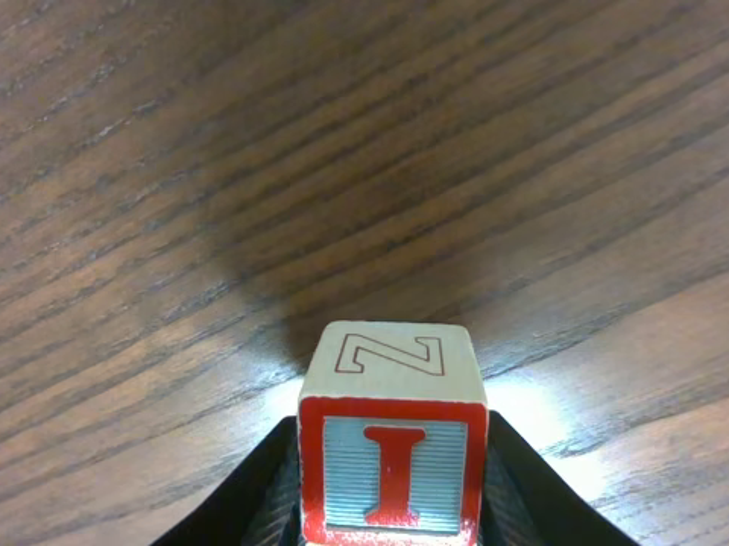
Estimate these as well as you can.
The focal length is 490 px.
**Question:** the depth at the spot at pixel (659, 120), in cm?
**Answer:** 8.9 centimetres, roughly.

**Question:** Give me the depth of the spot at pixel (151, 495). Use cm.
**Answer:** 12.2 centimetres.

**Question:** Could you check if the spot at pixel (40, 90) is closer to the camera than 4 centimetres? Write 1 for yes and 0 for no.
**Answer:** 0

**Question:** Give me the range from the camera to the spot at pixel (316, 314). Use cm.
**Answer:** That's 10.5 centimetres.

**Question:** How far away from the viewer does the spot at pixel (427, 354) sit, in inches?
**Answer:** Roughly 3.5 inches from the viewpoint.

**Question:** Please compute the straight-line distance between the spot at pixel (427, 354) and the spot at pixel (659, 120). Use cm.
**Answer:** Approximately 6.1 centimetres.

